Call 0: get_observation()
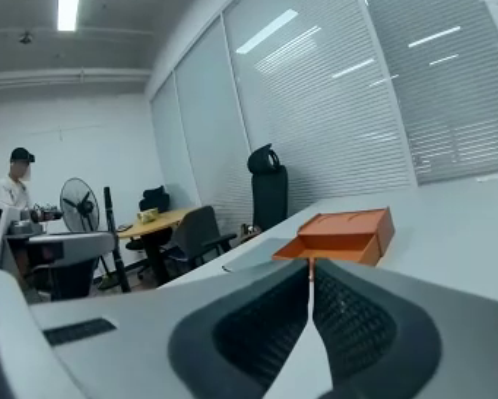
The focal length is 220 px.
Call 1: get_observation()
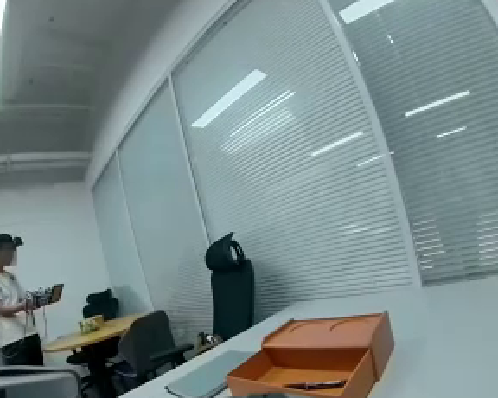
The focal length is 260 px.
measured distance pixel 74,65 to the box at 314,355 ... 148 in
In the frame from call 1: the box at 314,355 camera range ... 17 in
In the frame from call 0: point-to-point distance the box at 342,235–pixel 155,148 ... 136 in
